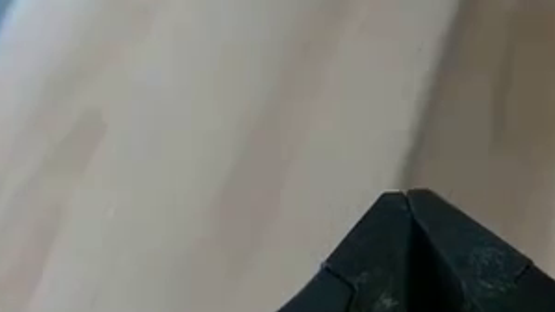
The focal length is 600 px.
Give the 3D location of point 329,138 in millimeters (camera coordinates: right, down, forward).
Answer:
(21, -7, 235)

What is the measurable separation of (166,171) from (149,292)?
0.047 meters

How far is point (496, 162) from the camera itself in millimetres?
258

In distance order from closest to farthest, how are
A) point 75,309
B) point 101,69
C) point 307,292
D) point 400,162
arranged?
point 307,292 < point 400,162 < point 75,309 < point 101,69

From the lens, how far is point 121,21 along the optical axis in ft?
0.898

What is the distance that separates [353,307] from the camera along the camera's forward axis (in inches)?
2.53

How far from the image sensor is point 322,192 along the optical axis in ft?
0.758

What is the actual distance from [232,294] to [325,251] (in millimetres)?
38

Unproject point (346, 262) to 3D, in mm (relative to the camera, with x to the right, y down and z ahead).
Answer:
(9, 13, 76)

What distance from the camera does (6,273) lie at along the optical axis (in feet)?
0.847

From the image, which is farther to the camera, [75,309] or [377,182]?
[75,309]

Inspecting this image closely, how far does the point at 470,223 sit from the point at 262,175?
0.155m

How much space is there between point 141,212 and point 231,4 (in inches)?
3.74

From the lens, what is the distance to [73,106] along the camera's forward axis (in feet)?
0.883

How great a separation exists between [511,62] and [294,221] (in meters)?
0.127

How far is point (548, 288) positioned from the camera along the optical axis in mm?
66

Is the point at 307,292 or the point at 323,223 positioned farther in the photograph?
the point at 323,223

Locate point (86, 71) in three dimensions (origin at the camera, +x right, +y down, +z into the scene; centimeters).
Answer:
(-8.3, -3.7, 27.2)

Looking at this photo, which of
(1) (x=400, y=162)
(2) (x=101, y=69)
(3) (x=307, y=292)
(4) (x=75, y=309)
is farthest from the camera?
(2) (x=101, y=69)

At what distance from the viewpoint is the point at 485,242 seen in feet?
0.264

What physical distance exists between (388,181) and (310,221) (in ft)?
0.109

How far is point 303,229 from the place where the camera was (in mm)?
229

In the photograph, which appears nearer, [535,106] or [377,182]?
[377,182]
